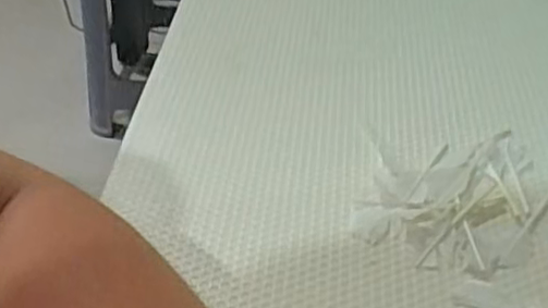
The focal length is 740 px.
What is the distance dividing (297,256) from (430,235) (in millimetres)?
71

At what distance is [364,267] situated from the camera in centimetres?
37.4

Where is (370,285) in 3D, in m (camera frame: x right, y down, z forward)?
(0.048, 0.066, 0.363)

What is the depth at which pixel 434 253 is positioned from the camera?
1.229 feet

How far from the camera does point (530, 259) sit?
14.50 inches

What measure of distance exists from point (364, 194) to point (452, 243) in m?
0.061

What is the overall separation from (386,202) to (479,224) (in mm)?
52

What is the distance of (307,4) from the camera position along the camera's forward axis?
742 millimetres

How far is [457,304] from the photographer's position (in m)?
0.349

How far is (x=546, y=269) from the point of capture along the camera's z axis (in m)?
0.363

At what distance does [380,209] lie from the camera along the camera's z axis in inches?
15.91

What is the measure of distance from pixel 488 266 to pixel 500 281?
10 mm

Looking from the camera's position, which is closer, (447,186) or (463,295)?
(463,295)

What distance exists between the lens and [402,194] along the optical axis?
0.410 metres

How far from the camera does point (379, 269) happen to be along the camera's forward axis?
372 mm

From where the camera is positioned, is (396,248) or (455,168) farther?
(455,168)

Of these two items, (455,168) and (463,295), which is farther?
(455,168)

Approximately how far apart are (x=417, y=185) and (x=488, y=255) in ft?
0.195

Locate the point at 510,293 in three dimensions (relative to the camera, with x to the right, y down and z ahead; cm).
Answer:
(11.6, 6.8, 35.3)

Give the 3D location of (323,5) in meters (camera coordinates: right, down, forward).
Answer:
(0.051, -0.151, 0.760)

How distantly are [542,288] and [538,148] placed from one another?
11.2 centimetres
